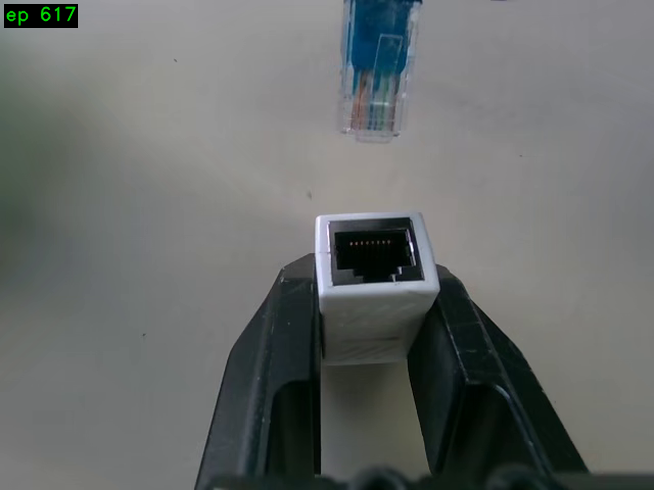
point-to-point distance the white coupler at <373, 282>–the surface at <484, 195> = 62 mm
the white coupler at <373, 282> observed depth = 73 mm
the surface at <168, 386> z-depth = 92 mm
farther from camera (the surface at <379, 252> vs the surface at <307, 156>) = the surface at <307, 156>
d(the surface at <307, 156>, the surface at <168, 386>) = 72 mm
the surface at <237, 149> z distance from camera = 120 mm
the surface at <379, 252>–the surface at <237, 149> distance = 63 mm
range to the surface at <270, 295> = 76 mm
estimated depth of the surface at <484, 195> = 118 mm
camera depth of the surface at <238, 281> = 103 mm
